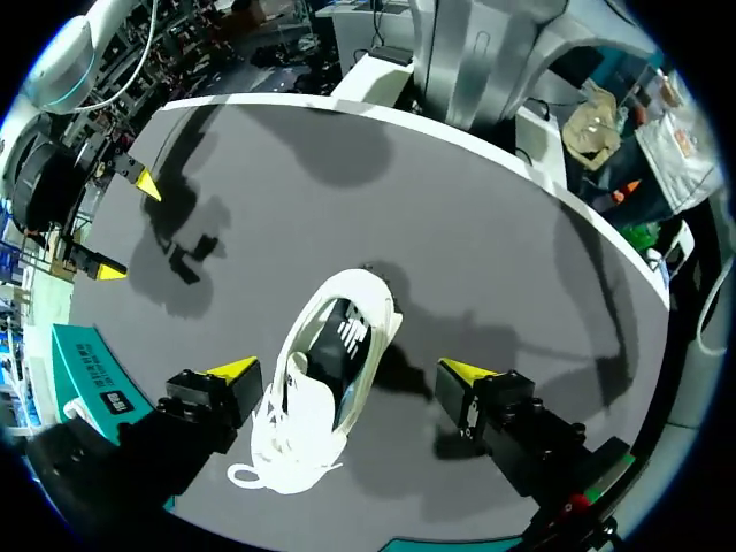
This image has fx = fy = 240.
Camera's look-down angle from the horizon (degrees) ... 79
